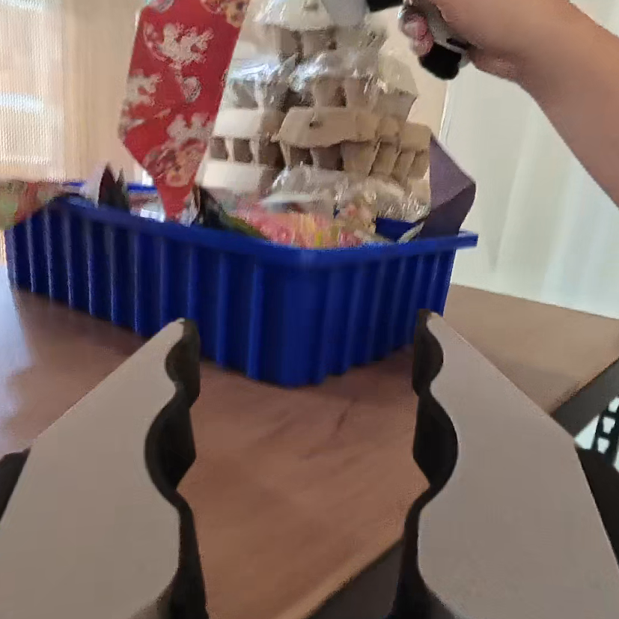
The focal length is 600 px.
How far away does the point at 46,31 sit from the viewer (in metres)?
0.714

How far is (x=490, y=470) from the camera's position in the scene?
0.086 meters

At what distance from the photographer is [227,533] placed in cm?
25.4

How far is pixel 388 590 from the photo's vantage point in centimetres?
27.1
